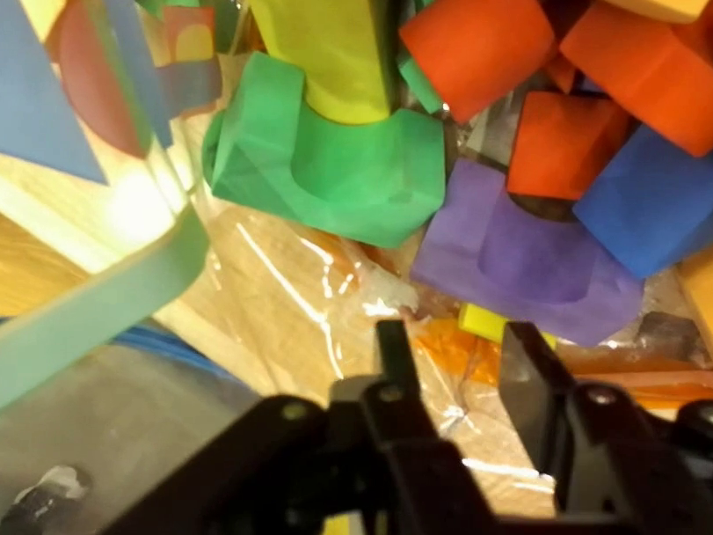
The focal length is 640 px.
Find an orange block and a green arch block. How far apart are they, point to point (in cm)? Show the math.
Orange block: pixel (573, 129), depth ≈ 21.6 cm
Green arch block: pixel (351, 179), depth ≈ 22.7 cm
Offset in the image plane ≈ 7.6 cm
Depth offset = 22.7 − 21.6 = 1.1 cm
Total distance = √(offset in the image plane² + depth offset²) = √(7.6² + 1.1²) = 7.7 cm
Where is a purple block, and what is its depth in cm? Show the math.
Pixel: (519, 263)
Edges: (435, 216), (640, 304)
Apparent size = √((640 − 435)² + (304 − 216)²) = 223 px
Physical size ≈ 7.9 cm
Distance from the camera = focal length × physical size ÷ apparent size = 640 × 7.9 ÷ 223 = 22.7 cm
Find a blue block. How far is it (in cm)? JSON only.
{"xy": [671, 200], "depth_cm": 20.1}
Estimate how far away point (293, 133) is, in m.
0.21
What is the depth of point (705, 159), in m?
0.19
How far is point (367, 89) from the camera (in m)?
0.22
